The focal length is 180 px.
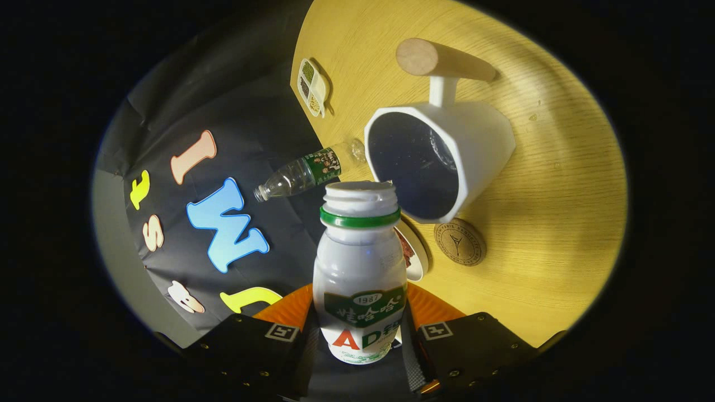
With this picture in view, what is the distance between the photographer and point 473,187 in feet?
0.25

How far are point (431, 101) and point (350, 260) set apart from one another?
0.340ft

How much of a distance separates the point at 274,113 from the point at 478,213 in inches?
31.40

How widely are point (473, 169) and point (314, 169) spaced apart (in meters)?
0.27

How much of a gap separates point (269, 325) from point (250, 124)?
0.81 metres

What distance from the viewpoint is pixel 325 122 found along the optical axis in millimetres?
428

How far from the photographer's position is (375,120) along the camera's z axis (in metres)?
0.10

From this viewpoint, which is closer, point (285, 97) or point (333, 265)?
point (333, 265)

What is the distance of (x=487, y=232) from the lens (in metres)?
0.18

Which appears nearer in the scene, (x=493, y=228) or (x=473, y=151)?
(x=473, y=151)

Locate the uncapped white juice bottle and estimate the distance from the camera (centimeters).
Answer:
[359, 274], 8.4 centimeters

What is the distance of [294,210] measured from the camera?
0.62 m

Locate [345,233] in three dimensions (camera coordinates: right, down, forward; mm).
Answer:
(-6, 18, 87)

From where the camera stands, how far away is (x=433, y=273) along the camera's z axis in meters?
0.35

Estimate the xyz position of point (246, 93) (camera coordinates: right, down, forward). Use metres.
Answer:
(-0.522, -0.582, 0.593)

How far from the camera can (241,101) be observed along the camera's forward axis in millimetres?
592

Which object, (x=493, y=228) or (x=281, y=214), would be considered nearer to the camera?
(x=493, y=228)

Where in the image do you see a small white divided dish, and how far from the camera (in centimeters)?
(313, 87), 34.8 centimeters

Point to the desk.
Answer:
(553,223)

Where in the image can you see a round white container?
(413, 251)

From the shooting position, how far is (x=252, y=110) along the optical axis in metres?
0.61

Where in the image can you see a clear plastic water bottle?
(304, 173)
